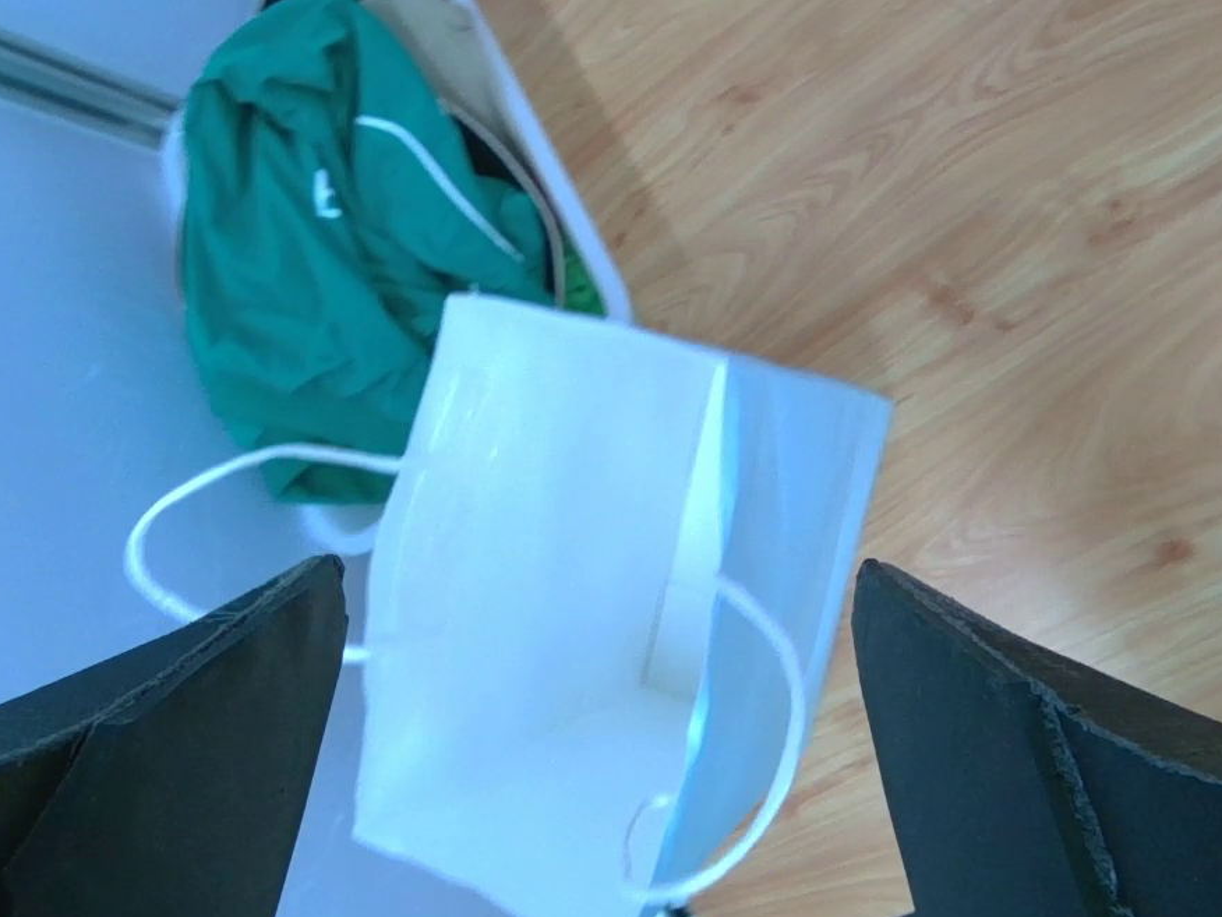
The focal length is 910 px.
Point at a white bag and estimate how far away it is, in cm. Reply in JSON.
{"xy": [629, 500], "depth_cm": 42.5}
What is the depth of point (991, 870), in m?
0.094
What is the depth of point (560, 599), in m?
0.409
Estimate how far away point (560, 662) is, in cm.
42.6
